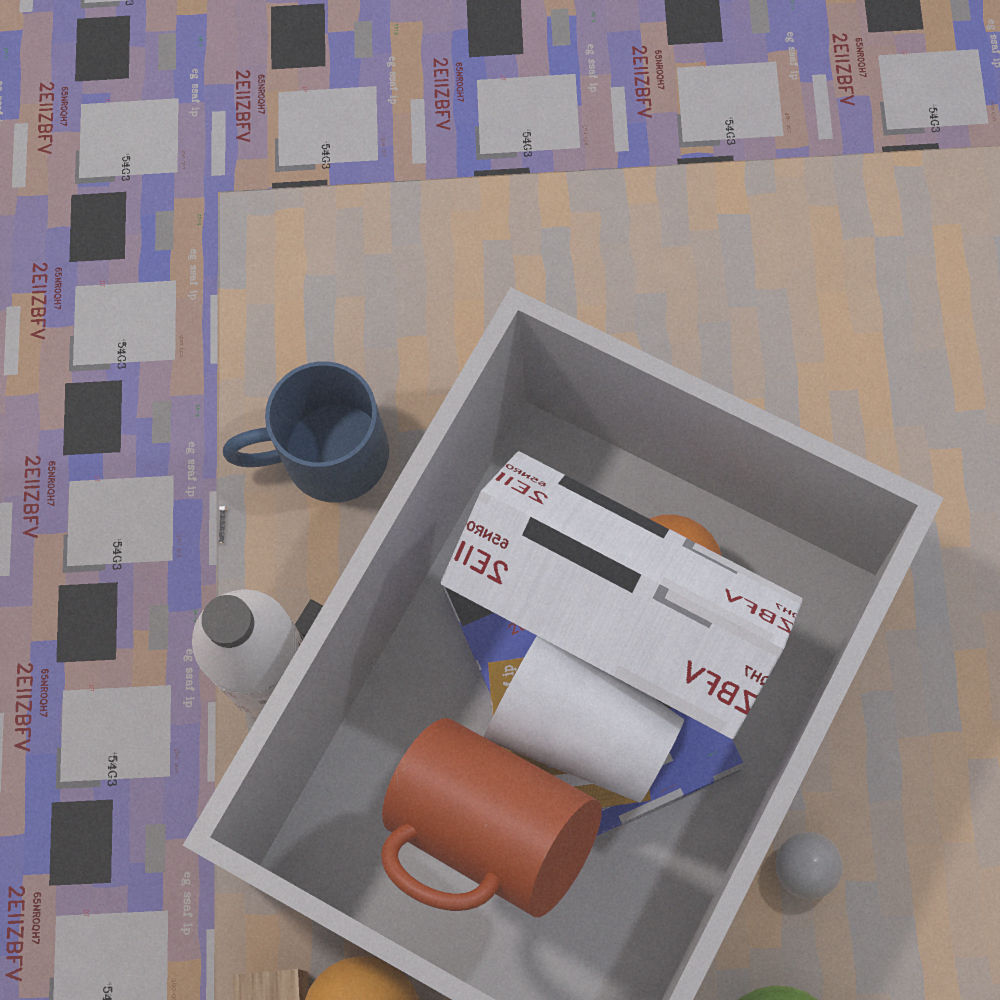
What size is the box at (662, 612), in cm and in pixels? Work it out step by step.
True size ≈ 19.6 cm
Opposite edges: (472, 511), (770, 670)
Size in the image = √((770 − 472)² + (670 − 511)²) = 338 px
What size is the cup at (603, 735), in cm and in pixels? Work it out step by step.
True size ≈ 10.2 cm
Opposite edges: (509, 686), (661, 766)
Size in the image = √((661 − 509)² + (766 − 686)²) = 172 px
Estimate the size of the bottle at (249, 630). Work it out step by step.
True size ≈ 6.4 cm
Opposite edges: (217, 685), (269, 597)
Size in the image = √((269 − 217)² + (685 − 597)²) = 102 px
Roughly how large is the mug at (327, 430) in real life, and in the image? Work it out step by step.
True size ≈ 9.7 cm
Opposite edges: (266, 405), (388, 456)
Size in the image = √((388 − 266)² + (456 − 405)²) = 132 px
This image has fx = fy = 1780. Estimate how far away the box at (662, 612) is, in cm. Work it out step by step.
Distance from the camera = focal length × true size ÷ size in the image = 1780 × 19.6 ÷ 338 = 103.2 cm
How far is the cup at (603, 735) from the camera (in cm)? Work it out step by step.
Distance from the camera = focal length × true size ÷ size in the image = 1780 × 10.2 ÷ 172 = 105.6 cm
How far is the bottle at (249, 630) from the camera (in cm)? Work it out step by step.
Distance from the camera = focal length × true size ÷ size in the image = 1780 × 6.4 ÷ 102 = 111.7 cm
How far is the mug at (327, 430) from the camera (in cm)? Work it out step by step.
Distance from the camera = focal length × true size ÷ size in the image = 1780 × 9.7 ÷ 132 = 130.8 cm
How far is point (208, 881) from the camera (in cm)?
211.1
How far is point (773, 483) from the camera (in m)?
1.180
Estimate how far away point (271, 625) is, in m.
1.110
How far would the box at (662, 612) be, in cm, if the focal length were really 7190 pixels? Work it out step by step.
Distance from the camera = focal length × true size ÷ size in the image = 7190 × 19.6 ÷ 338 = 416.9 cm
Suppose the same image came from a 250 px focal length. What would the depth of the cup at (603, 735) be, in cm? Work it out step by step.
Distance from the camera = focal length × true size ÷ size in the image = 250 × 10.2 ÷ 172 = 14.8 cm
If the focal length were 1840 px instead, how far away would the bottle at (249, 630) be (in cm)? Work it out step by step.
Distance from the camera = focal length × true size ÷ size in the image = 1840 × 6.4 ÷ 102 = 115.5 cm
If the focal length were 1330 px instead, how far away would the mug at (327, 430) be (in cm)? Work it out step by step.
Distance from the camera = focal length × true size ÷ size in the image = 1330 × 9.7 ÷ 132 = 97.7 cm
